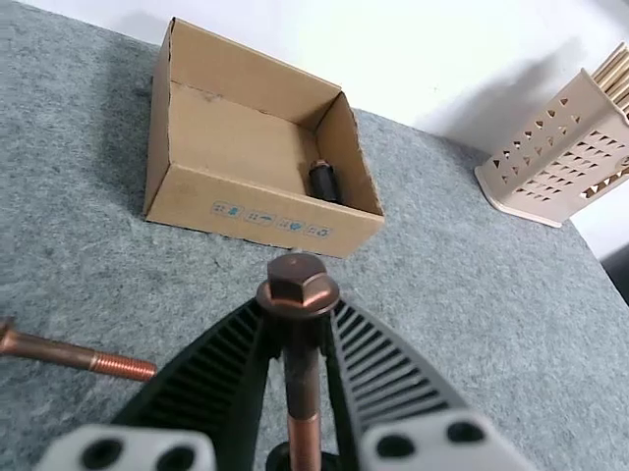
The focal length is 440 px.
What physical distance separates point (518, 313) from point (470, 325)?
0.078 meters

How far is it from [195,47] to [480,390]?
1.102 feet

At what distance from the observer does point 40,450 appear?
180 millimetres

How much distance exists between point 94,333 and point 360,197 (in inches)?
7.99

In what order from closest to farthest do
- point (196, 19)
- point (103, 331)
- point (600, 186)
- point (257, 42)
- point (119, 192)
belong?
point (103, 331) → point (119, 192) → point (196, 19) → point (257, 42) → point (600, 186)

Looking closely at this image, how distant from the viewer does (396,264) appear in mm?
371

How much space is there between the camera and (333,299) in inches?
4.49

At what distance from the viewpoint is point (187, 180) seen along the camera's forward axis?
9.58 inches

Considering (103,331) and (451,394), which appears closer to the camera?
(451,394)

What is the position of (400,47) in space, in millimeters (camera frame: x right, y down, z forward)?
(85, -188, 445)

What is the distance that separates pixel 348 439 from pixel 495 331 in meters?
0.345

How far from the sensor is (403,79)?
480 mm

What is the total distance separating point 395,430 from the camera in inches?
2.96

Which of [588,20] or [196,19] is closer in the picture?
[196,19]

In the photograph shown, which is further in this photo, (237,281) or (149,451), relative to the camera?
(237,281)

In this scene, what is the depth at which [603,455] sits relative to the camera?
0.364 metres

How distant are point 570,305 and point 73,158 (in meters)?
0.491

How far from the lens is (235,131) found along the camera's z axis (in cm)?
36.1

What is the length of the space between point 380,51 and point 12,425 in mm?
416

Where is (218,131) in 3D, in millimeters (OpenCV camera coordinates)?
(-76, -81, 350)

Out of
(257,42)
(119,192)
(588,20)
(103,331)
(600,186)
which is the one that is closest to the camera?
(103,331)

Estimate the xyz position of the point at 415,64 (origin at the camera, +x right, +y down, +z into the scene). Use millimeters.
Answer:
(105, -179, 466)

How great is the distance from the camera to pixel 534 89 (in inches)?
21.21
